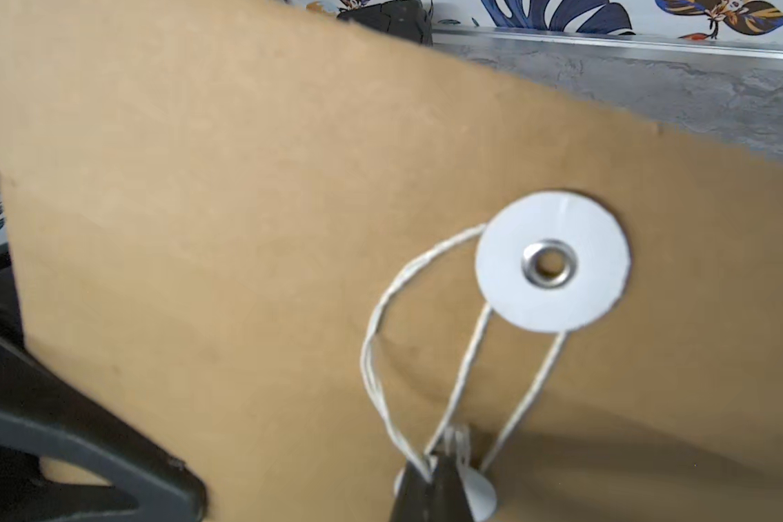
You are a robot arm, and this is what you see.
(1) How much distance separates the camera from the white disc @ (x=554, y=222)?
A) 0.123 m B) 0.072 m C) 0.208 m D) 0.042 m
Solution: B
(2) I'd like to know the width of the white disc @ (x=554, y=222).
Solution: 0.024 m
